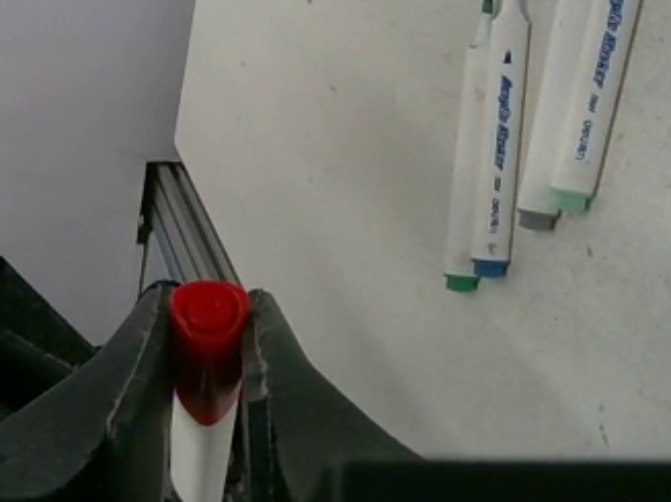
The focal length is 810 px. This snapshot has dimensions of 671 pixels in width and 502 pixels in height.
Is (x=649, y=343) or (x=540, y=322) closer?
(x=649, y=343)

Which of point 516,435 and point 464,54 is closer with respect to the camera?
point 516,435

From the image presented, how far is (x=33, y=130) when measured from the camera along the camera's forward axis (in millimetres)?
747

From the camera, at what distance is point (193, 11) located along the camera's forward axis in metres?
0.750

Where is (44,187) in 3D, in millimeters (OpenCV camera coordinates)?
(-294, -64, 782)

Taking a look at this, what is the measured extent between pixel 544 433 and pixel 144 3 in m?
0.584

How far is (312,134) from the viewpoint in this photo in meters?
0.462

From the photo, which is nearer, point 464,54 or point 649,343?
point 649,343

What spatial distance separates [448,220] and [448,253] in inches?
0.96

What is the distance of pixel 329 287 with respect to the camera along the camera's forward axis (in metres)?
0.441

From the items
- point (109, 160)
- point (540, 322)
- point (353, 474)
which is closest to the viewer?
point (353, 474)

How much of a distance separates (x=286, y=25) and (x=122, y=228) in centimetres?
41.3

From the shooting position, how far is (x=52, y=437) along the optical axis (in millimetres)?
79

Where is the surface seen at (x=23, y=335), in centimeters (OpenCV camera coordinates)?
(-8.1, 2.2, 20.2)

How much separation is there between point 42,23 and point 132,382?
2.248 ft

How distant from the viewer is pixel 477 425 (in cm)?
31.8

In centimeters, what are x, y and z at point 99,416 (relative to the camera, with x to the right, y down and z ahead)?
(-2.6, 1.8, 8.6)

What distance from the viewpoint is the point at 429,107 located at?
0.348 metres

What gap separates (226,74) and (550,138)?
391 millimetres

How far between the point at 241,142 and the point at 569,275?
350 millimetres

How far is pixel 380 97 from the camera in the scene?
38.8cm

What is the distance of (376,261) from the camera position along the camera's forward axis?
15.43 inches

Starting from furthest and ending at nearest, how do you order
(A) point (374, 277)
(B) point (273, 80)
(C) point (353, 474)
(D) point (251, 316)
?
1. (B) point (273, 80)
2. (A) point (374, 277)
3. (D) point (251, 316)
4. (C) point (353, 474)
